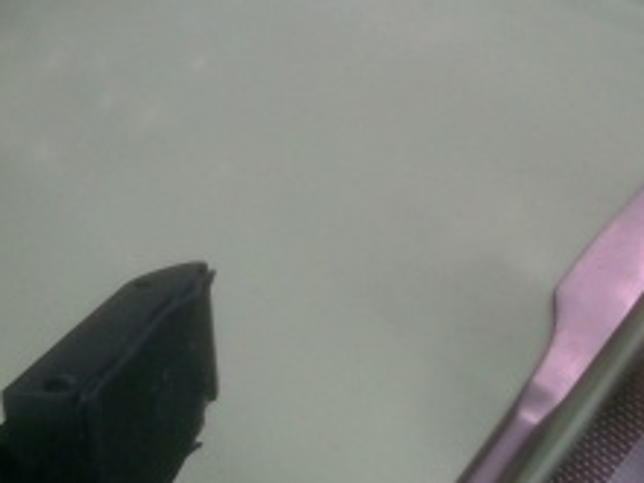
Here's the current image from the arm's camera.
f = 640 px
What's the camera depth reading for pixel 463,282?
That's 18.9cm.
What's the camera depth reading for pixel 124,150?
That's 26.3cm.
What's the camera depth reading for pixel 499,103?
That's 21.0cm.
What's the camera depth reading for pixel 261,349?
That's 20.5cm.
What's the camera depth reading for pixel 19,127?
That's 29.1cm.
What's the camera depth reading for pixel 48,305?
That's 24.5cm.
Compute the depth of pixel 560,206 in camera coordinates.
18.7cm from the camera.
